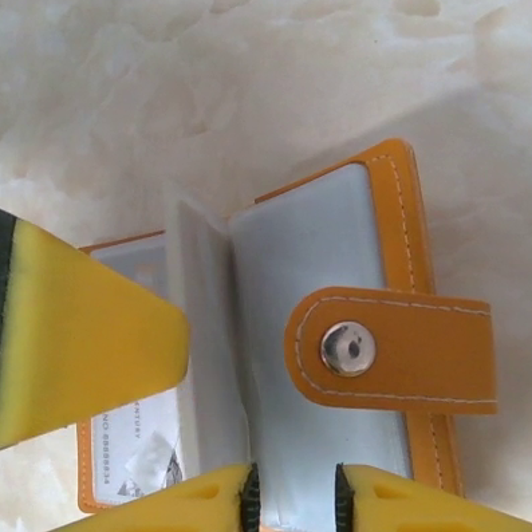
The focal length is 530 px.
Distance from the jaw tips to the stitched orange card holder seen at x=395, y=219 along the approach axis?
around 4.2 cm
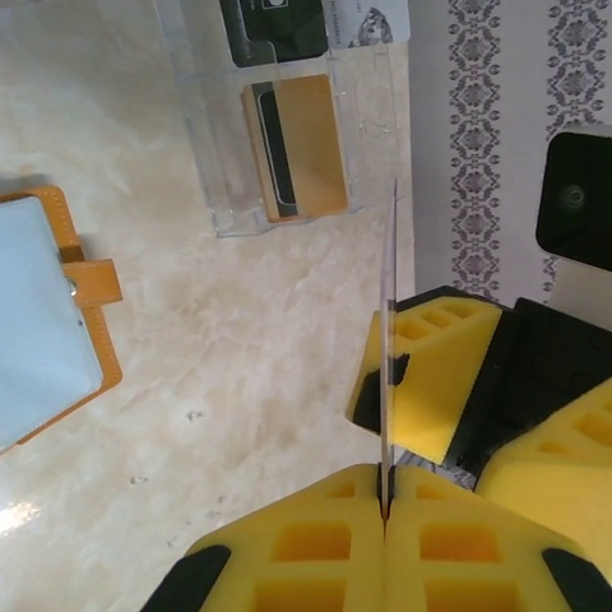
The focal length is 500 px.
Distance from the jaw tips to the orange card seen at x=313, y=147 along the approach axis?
around 27.1 cm
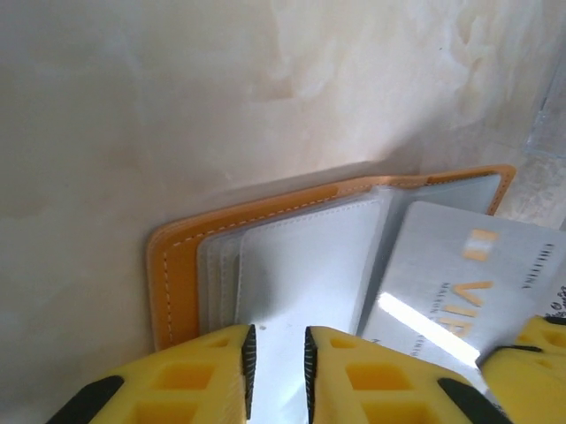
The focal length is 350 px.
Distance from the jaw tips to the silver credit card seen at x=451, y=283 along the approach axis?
around 2.8 cm
